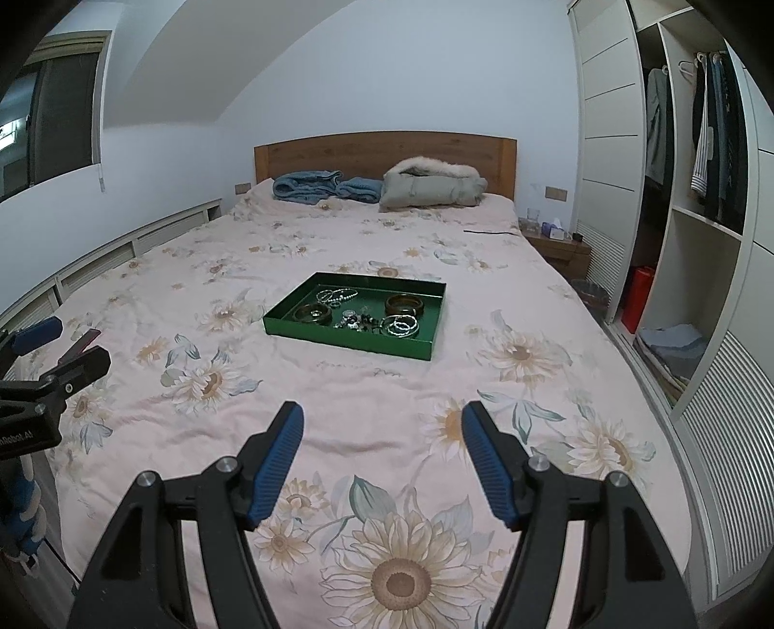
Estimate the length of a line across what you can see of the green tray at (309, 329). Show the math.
True size: about 31.0 cm
Opposite edges: (283, 298), (439, 323)
Size in the image = sqrt((439 - 283)^2 + (323 - 298)^2) = 158 px
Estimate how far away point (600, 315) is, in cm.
129.2
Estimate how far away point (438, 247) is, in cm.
94.0
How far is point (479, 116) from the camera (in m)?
1.491
